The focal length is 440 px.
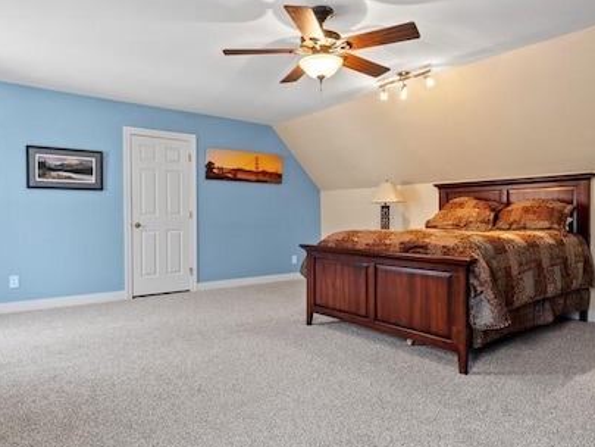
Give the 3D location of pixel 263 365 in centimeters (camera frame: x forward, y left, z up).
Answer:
(298, 23, -95)

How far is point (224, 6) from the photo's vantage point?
280 cm

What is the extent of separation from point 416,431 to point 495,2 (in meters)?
2.52

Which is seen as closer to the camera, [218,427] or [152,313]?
[218,427]

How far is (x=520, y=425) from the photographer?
82.8 inches

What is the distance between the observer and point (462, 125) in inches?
180

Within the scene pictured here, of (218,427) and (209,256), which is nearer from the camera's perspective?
(218,427)

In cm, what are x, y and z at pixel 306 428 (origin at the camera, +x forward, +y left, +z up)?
(210, -4, -97)

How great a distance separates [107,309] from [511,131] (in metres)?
4.52

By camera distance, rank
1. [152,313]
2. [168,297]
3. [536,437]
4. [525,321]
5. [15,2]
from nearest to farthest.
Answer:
1. [536,437]
2. [15,2]
3. [525,321]
4. [152,313]
5. [168,297]

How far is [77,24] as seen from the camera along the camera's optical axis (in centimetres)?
311

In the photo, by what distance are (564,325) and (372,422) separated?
2750 mm

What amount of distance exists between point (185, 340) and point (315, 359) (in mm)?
1150

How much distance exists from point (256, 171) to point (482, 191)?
308cm

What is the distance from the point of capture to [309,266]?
159 inches

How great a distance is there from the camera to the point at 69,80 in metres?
4.43

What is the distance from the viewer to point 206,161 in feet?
19.5

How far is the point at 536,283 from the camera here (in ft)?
11.0

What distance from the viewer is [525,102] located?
3.95m

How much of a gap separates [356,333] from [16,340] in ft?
9.06

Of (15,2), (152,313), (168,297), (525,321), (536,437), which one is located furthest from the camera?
(168,297)

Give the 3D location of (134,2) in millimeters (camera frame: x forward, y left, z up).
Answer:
(2765, 1018, 1381)

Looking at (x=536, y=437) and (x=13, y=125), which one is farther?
(x=13, y=125)
